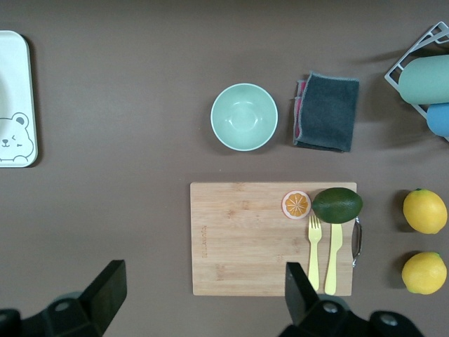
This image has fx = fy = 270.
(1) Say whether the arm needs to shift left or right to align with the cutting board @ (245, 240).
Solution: The cutting board @ (245, 240)? right.
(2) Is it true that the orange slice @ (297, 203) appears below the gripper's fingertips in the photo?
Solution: No.
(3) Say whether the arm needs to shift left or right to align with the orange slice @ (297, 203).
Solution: The orange slice @ (297, 203)? right.
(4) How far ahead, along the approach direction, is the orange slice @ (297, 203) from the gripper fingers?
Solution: It's 364 mm.
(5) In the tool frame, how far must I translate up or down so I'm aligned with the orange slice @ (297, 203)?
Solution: For the arm to point straight at the orange slice @ (297, 203), its up/down shift in gripper coordinates is 50 mm down.
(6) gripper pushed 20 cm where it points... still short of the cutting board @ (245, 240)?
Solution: Yes
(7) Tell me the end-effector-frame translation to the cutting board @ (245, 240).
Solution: It's 54 mm to the right, 127 mm down and 372 mm forward in the gripper's frame.
